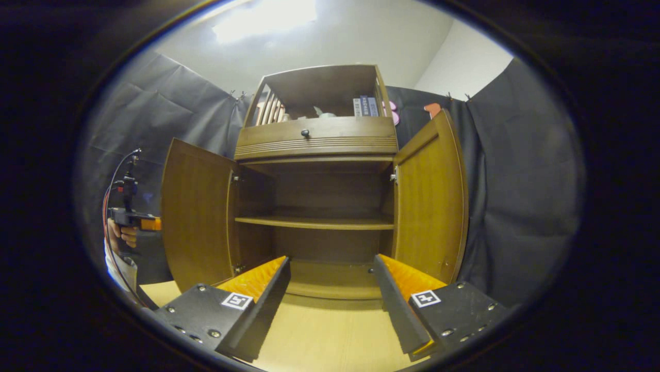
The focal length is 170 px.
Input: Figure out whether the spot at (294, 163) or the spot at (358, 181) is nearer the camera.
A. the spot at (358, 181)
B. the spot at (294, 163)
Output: B. the spot at (294, 163)
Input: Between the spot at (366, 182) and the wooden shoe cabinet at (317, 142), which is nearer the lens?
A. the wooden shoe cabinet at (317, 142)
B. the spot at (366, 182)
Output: A. the wooden shoe cabinet at (317, 142)
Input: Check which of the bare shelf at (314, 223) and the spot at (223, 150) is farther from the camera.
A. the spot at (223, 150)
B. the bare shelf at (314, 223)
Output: A. the spot at (223, 150)
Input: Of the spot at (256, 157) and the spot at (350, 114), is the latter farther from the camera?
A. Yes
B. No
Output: A. Yes
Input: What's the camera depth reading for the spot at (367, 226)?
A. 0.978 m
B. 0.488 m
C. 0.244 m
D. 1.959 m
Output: B. 0.488 m
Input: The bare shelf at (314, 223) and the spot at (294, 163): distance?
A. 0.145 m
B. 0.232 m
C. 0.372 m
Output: B. 0.232 m
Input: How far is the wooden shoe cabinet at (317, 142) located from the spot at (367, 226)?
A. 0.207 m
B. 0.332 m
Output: B. 0.332 m
